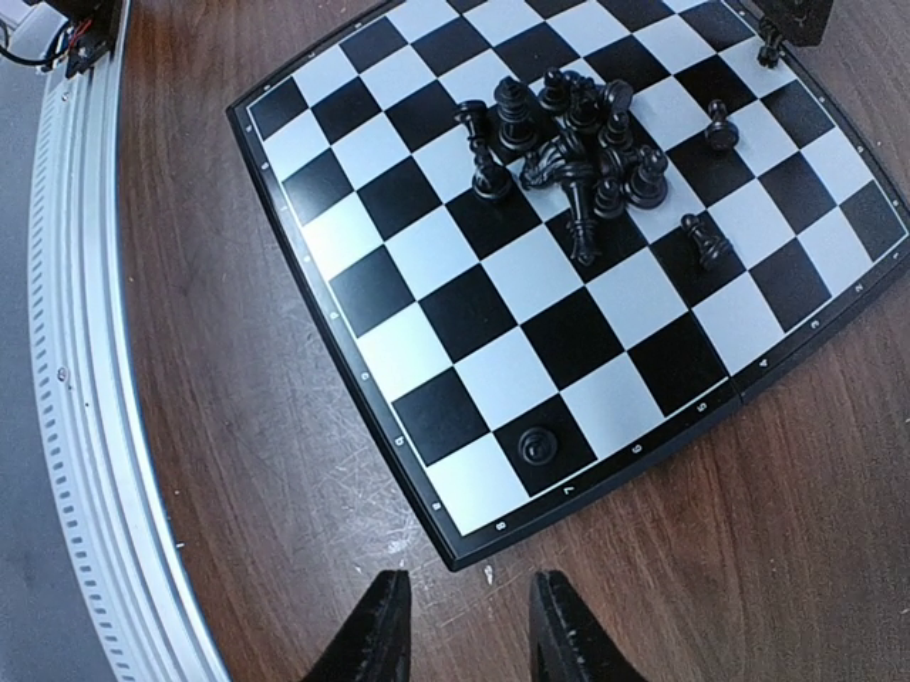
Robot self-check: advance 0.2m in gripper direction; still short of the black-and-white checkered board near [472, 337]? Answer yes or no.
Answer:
no
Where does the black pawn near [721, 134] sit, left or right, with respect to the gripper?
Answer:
right
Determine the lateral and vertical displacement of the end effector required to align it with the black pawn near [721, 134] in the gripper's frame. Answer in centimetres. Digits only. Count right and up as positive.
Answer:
(10.9, 9.7)
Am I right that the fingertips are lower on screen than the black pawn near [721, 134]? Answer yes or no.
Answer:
yes
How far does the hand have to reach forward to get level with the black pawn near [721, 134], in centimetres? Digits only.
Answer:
13.3
